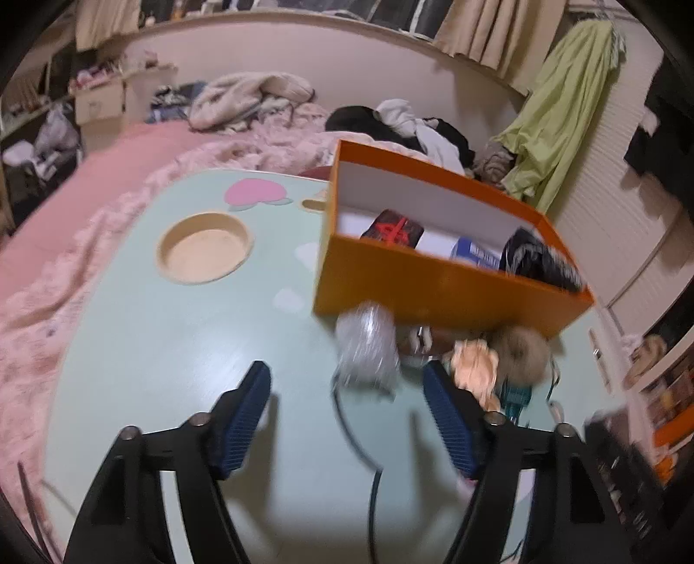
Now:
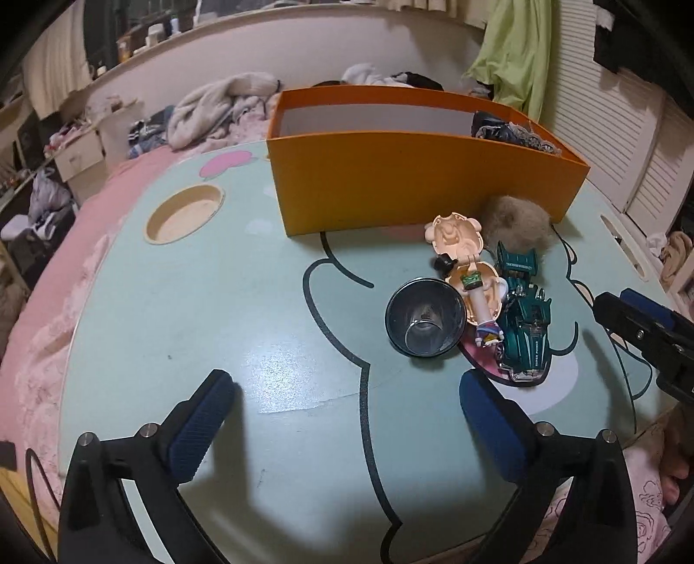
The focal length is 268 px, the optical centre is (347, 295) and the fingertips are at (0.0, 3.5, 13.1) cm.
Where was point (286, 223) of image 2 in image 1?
[317, 303]
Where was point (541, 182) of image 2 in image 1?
[551, 313]
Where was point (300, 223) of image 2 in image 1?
[330, 306]
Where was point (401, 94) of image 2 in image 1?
[451, 179]
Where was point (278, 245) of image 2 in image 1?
[307, 332]
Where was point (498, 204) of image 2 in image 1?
[511, 334]
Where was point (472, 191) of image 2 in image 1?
[490, 313]
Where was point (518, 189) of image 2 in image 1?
[529, 317]
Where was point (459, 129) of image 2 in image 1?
[494, 231]
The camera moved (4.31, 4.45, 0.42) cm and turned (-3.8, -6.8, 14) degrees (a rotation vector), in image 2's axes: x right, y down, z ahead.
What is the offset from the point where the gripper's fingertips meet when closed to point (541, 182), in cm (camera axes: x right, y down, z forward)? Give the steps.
In image 1: (551, 313)
Lens distortion: too large to triangulate
Depth by eye ≈ 14.3 cm
Right of the camera ≈ 14.0 cm
Down from the camera ≈ -8.1 cm
From the fingertips = (right, down, depth) - fingertips = (14.0, -8.1, 14.3) - (0.0, 3.5, 13.1) = (14.0, -11.6, 1.2) cm
Is that point where the fingertips would close? no
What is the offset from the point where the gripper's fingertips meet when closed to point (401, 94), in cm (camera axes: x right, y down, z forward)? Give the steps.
In image 1: (451, 179)
Lens distortion: large, but it has little effect on this depth
Corrected for the turn = (451, 179) rotated by (3.8, 6.8, -14) degrees = (457, 123)
Parallax in x = 457 - 401 = 56 px
Pixels from centre = 457 - 347 = 110 px
Depth = (focal length · move right - pixels from centre · move ahead) / parallax = (268 · 4.31 - 110 · 0.42) / 56 = (1155.08 - 46.2) / 56 = 1108.88 / 56 = 19.8 cm
Right of the camera ≈ 5.2 cm
Down from the camera ≈ -19.1 cm
From the fingertips = (right, down, depth) - fingertips = (5.2, -19.1, 19.8) - (0.0, 3.5, 13.1) = (5.2, -22.6, 6.7) cm
Is that point where the fingertips would close? no
